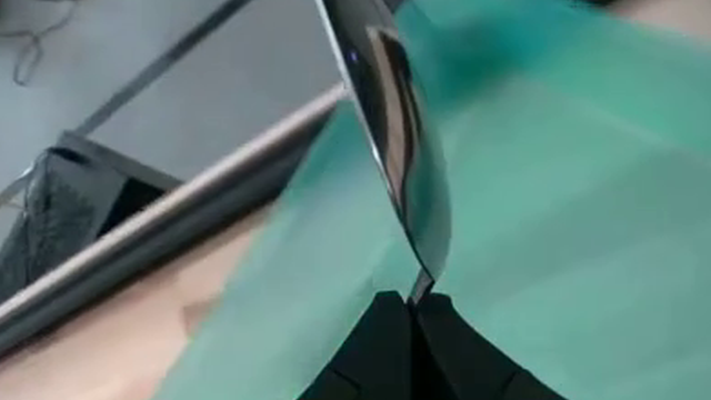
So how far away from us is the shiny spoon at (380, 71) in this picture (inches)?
4.2 in

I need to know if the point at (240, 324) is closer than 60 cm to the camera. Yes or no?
yes

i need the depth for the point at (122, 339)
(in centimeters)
34.3 cm

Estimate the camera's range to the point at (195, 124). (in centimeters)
178.3 cm

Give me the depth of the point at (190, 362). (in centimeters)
30.8 cm

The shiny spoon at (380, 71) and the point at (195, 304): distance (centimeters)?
24.6 cm

